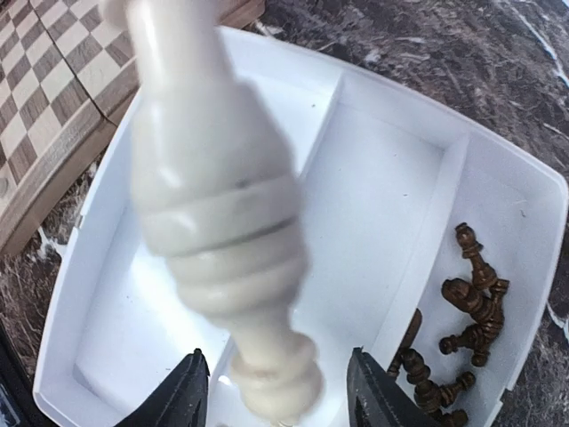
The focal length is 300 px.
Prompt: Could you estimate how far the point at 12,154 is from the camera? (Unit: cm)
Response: 17.4

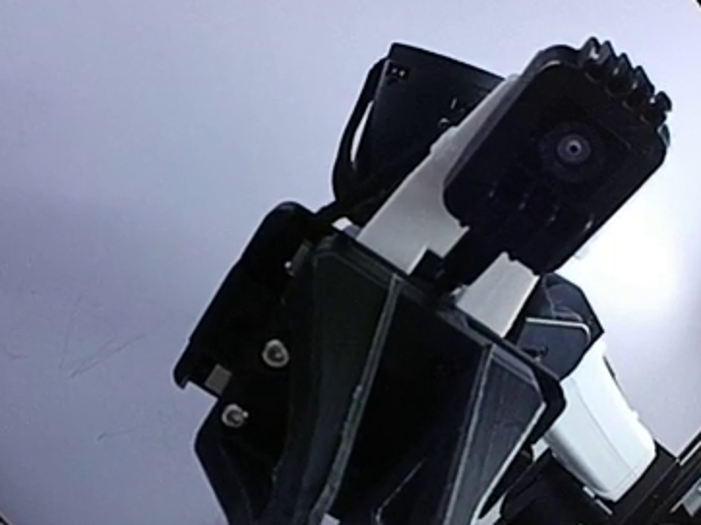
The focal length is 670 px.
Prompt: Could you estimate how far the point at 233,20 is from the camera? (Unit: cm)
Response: 61.2

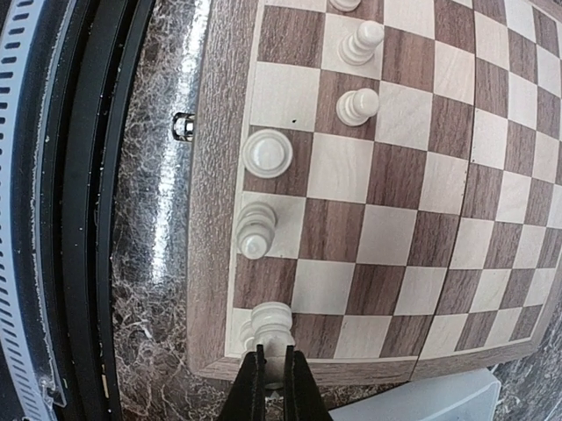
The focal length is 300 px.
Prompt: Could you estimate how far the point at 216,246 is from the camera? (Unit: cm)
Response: 14.3

